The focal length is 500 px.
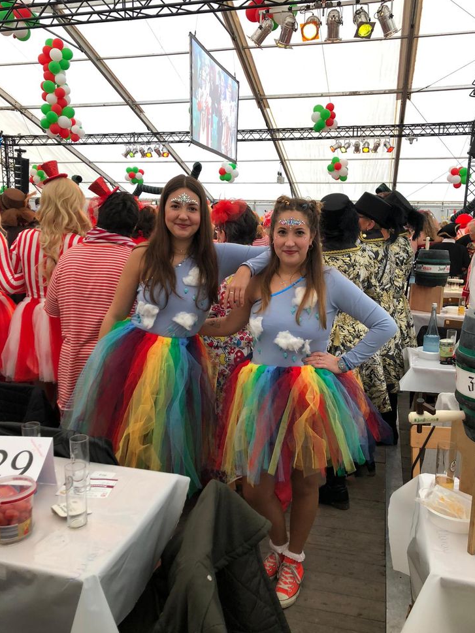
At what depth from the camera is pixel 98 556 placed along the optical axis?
118cm

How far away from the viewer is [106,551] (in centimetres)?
120

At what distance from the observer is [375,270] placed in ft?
10.6

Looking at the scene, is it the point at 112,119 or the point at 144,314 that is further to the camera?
the point at 112,119

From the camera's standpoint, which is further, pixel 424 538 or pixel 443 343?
pixel 443 343

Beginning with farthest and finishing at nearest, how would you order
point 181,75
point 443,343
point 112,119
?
point 112,119, point 181,75, point 443,343

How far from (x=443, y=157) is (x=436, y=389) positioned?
1278cm

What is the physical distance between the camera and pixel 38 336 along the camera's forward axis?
314 centimetres

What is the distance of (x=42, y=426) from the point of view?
1.79 m

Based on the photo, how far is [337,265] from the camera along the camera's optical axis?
2954 mm

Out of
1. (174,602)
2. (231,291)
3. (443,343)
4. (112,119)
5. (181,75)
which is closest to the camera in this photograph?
(174,602)

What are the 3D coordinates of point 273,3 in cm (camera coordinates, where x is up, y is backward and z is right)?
(413, -665, 47)

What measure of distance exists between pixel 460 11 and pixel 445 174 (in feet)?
22.2

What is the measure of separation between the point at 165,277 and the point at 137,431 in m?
0.65

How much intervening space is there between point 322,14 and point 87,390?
25.5ft

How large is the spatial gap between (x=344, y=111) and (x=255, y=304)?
11.8m

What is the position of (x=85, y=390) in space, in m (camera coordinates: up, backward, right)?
(-0.32, -2.16, -0.65)

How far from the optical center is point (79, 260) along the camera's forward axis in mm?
2578

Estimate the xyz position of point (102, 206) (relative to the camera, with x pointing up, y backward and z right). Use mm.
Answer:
(593, -2703, -726)

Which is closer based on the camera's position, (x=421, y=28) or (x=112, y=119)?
(x=421, y=28)

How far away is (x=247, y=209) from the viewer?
3208 millimetres

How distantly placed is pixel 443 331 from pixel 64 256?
334 cm

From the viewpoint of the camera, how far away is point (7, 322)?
3388mm
